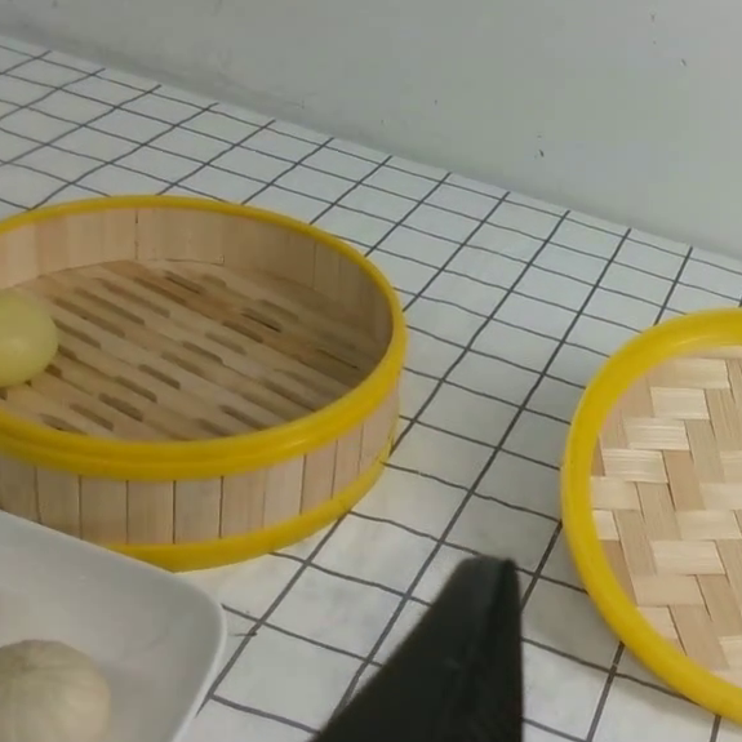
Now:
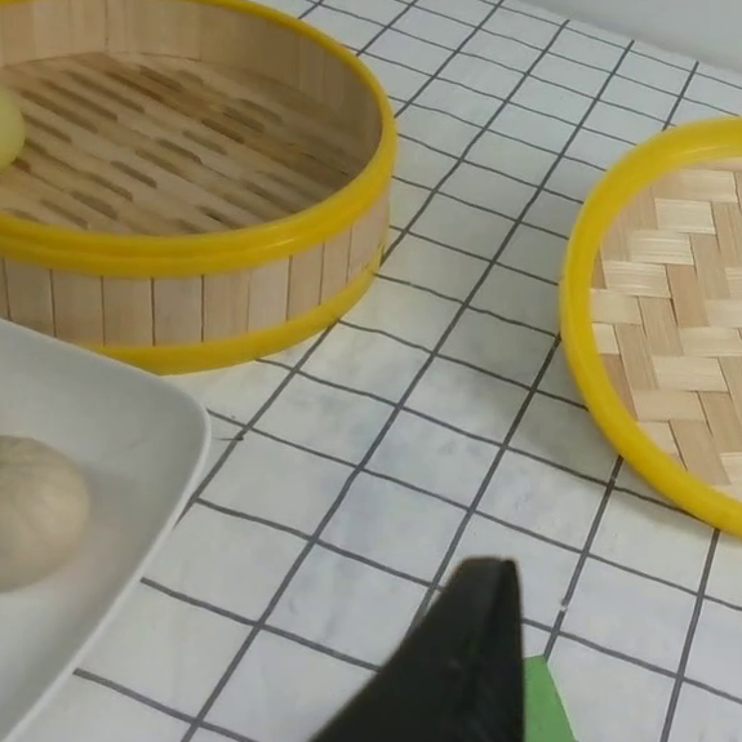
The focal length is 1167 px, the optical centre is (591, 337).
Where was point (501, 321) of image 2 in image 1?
[505, 508]
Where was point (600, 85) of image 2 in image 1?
[599, 273]
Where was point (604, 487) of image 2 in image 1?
[606, 673]
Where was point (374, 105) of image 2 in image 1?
[385, 304]
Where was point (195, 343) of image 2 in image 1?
[213, 540]
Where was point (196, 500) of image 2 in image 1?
[211, 697]
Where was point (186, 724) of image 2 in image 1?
out of view
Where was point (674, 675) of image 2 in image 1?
out of view
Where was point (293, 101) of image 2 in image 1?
[309, 301]
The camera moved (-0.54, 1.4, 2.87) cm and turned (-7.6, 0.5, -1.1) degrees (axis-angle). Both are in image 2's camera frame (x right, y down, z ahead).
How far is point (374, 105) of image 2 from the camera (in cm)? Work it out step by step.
In image 1: (385, 304)
Lens distortion: small
With the camera's turn undone = (385, 304) rotated by (7.6, -0.5, 1.1) degrees = (374, 143)
Disparity in y = 143 - 105 = 38 px
Pixels from centre = 143 - 337 = -194 px
Depth = (focal length × move down - pixels from centre × move ahead) / disparity = (1167 × 1.4 - (-194) × 2.87) / 38 = (1633.8 - (-556.78)) / 38 = 2190.58 / 38 = 57.6 cm
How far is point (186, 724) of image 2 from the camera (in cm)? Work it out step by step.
In image 1: out of view, so can't triangulate
Depth ≈ 37.5 cm
